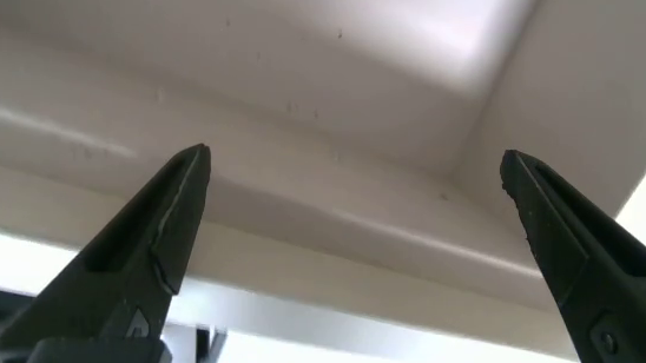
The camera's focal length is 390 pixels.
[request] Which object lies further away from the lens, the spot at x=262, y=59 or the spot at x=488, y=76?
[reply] The spot at x=488, y=76
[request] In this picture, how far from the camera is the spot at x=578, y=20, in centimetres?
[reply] 22.4cm
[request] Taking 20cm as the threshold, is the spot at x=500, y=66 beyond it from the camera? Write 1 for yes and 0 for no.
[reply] 1
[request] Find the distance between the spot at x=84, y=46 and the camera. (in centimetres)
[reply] 20.9cm
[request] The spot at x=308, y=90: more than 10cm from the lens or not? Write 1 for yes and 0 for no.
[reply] 1
